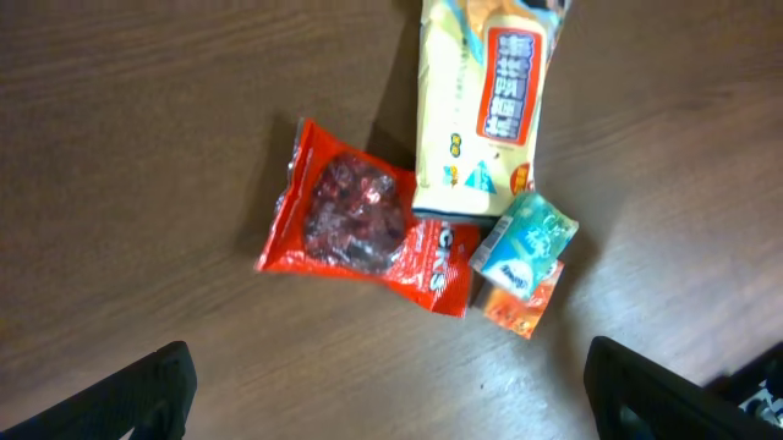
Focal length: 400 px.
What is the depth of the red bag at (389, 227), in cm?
31.3
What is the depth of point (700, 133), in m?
0.427
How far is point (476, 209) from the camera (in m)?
0.311
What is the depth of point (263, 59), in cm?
29.1
